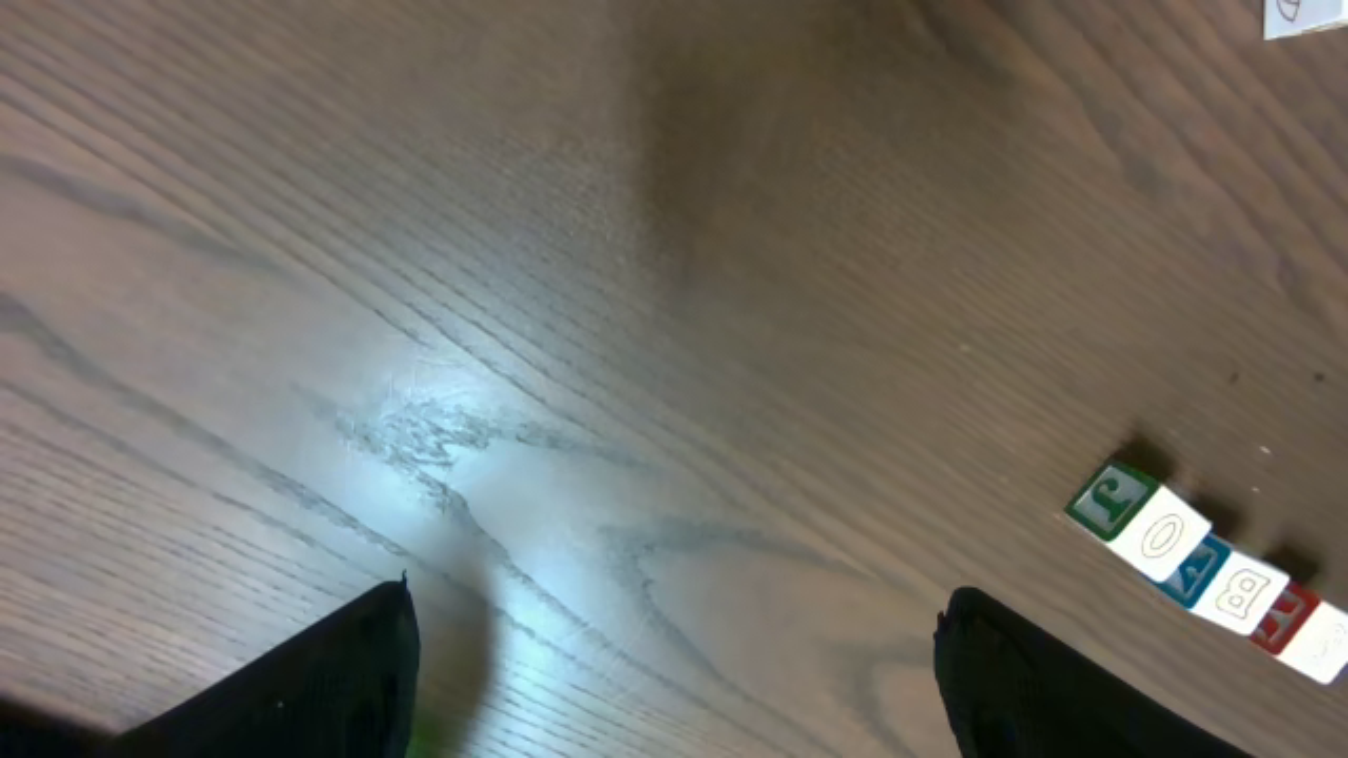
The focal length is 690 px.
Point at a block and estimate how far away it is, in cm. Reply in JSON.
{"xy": [1125, 508], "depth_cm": 25.9}
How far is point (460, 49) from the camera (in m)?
0.222
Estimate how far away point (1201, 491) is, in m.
0.287
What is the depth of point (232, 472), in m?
0.248
